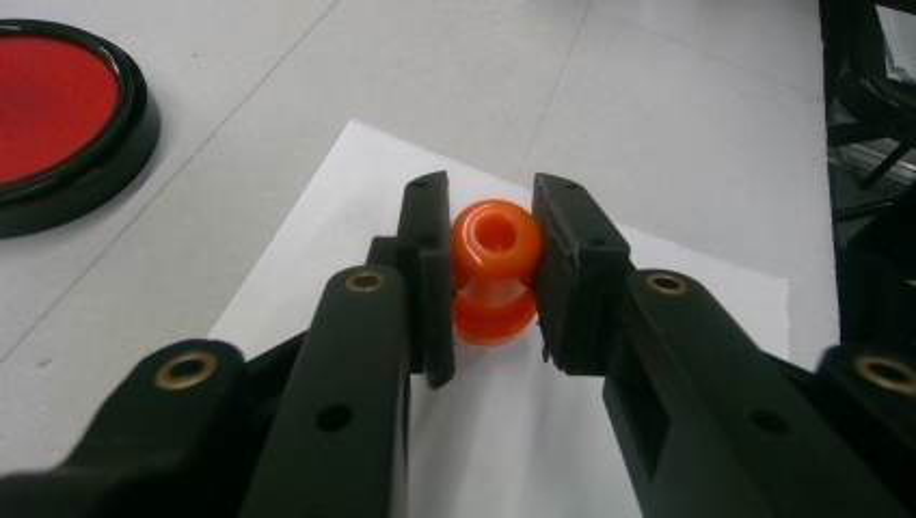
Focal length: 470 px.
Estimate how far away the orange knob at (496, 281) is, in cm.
10.2
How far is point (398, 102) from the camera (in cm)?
16.0
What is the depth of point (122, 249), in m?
0.121
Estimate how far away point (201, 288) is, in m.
0.119
